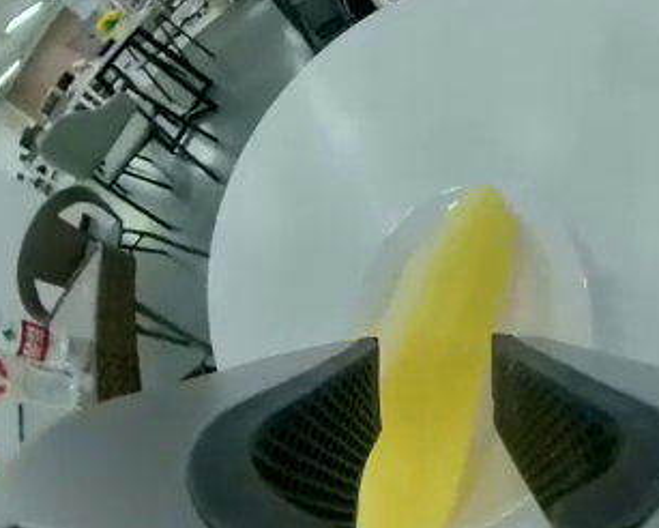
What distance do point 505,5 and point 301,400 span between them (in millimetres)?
334

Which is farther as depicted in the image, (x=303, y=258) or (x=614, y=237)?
(x=303, y=258)

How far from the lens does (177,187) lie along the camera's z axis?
203.4cm

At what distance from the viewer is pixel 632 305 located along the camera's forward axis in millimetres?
112

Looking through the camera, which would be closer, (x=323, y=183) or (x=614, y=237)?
(x=614, y=237)

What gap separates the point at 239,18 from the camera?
285.4 cm

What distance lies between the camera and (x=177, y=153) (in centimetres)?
223.1

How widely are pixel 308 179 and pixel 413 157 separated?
0.10 metres

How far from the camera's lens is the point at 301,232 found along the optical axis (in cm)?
26.6

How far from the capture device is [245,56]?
7.392 ft

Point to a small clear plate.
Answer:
(578, 288)

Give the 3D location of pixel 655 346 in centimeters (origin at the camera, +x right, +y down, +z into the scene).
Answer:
(13.9, 4.9, 10.1)

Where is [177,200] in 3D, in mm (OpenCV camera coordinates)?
(-924, -341, 1969)

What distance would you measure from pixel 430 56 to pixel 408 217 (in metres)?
0.16

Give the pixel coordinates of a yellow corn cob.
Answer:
[447, 346]

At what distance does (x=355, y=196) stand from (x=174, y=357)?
4.786 ft

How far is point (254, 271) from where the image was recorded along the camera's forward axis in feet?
0.93

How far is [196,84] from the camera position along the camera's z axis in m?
2.42
